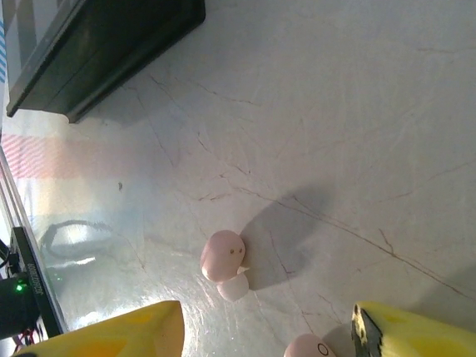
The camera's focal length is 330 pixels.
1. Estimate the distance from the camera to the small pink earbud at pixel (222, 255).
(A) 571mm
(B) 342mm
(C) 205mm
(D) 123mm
(D)
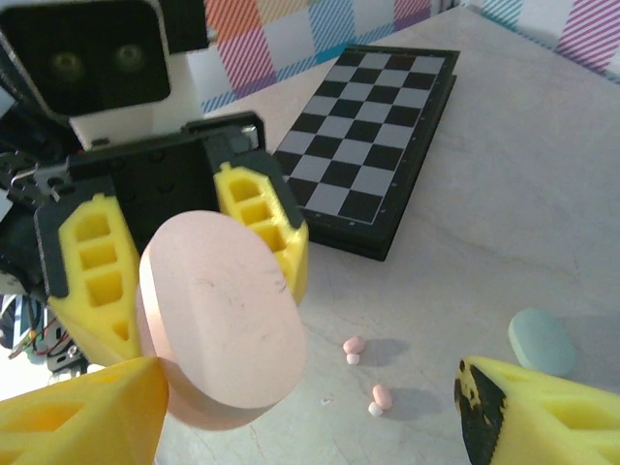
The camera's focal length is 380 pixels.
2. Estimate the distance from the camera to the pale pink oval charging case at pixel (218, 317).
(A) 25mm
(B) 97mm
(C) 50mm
(B)
